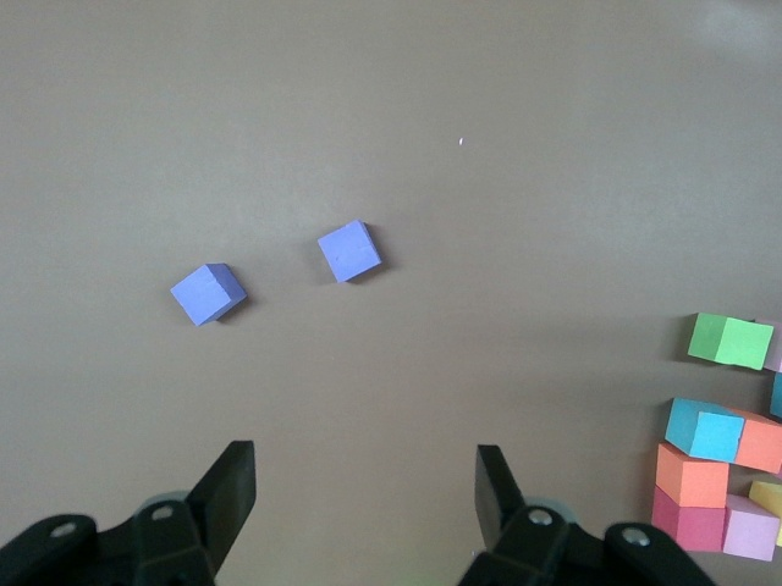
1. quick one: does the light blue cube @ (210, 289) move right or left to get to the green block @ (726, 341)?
right
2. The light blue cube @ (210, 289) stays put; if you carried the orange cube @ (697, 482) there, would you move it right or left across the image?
left
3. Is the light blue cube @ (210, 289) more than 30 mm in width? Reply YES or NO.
YES
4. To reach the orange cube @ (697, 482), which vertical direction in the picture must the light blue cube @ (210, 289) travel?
down
